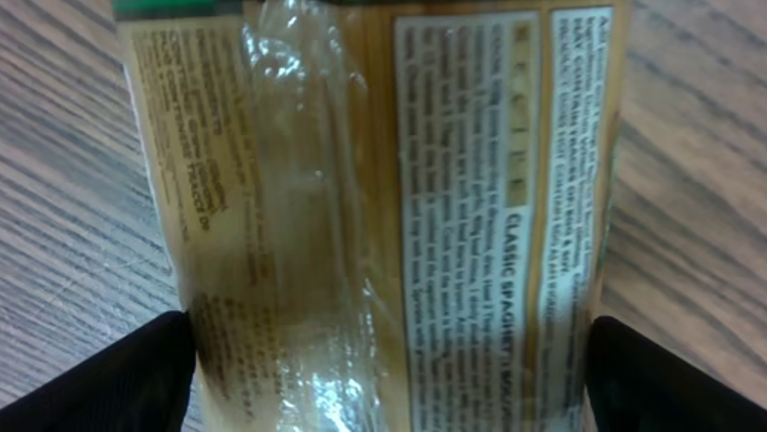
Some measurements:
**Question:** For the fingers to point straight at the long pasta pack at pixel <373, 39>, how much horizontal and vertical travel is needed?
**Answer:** left 0.1 inches / up 2.3 inches

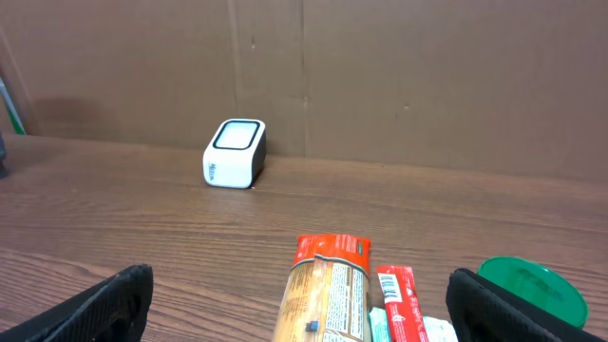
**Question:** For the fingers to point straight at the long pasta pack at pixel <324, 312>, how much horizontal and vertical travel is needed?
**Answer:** right 0.7 inches / down 5.7 inches

